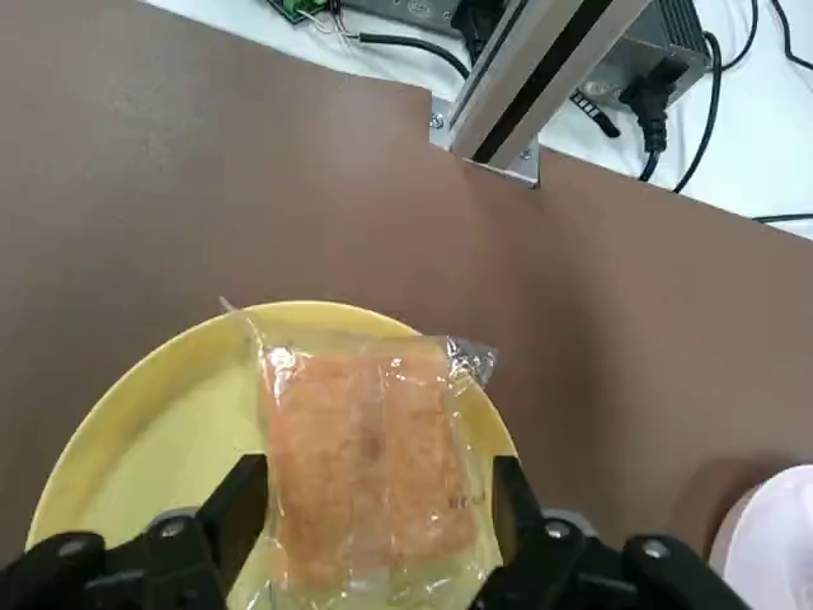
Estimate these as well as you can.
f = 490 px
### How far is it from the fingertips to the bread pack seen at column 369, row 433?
My estimate: 1.9 cm.

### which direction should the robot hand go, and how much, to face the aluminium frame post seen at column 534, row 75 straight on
Just 6.6 cm to the right and 15.1 cm up.

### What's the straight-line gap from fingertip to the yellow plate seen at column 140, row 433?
10.0 cm from the fingertips.

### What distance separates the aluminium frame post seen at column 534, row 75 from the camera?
Roughly 23.1 cm.

